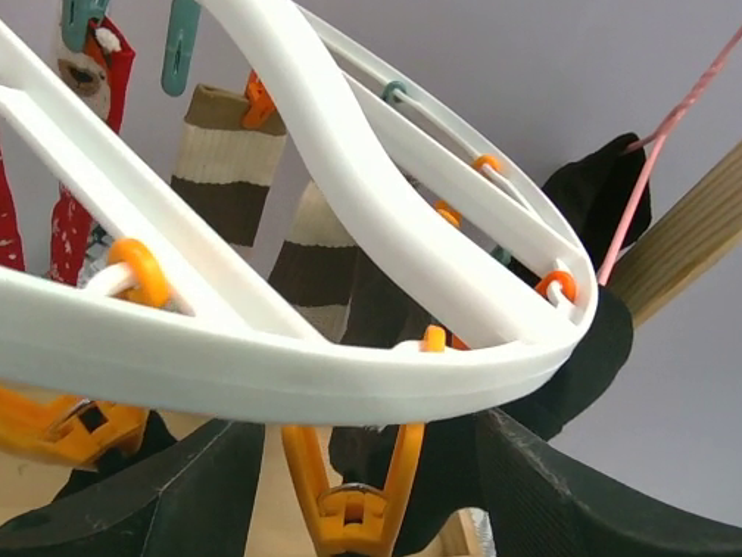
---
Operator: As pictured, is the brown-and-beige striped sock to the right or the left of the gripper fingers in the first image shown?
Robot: left
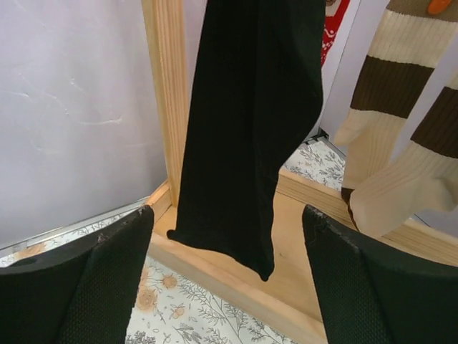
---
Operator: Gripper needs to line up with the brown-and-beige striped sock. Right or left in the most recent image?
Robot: right
